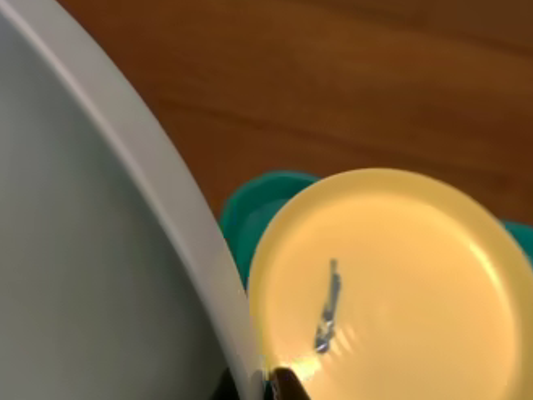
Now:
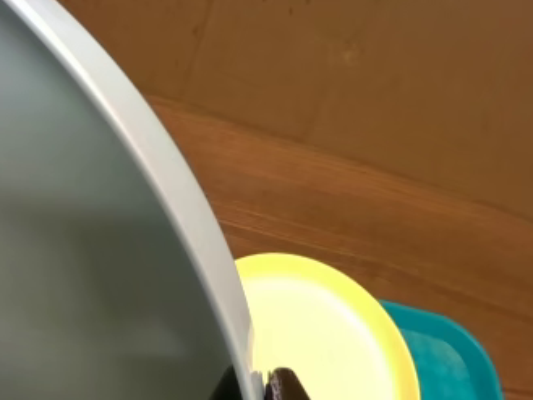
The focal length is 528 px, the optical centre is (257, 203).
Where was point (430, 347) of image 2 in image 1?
out of view
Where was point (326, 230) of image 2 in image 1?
[443, 135]
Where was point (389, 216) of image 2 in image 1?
[527, 113]
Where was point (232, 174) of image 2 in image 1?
[328, 71]
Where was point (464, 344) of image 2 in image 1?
out of view
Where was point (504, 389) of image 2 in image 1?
out of view
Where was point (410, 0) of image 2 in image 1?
out of view
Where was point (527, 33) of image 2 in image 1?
out of view
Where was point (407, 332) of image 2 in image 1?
out of view
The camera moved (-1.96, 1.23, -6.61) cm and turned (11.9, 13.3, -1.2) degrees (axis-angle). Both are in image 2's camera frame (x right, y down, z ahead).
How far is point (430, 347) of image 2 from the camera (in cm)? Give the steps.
Match in image 1: out of view, so can't triangulate
Estimated depth ≈ 45.3 cm
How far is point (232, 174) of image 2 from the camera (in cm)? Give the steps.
Match in image 1: (328, 71)
Lens distortion: small
With the camera's turn undone = (328, 71) rotated by (-11.9, -13.3, 1.2) degrees = (206, 184)
Parallax in x = 206 − 232 = -26 px
Pixels from centre = 206 − 257 = -51 px
Depth = (focal length × move right − pixels from centre × move ahead) ÷ parallax = (528 × (-1.96) − (-51) × (-6.61)) ÷ (-26) = (-1034.88 − 337.11) ÷ (-26) = -1371.99 ÷ (-26) = 52.8 cm
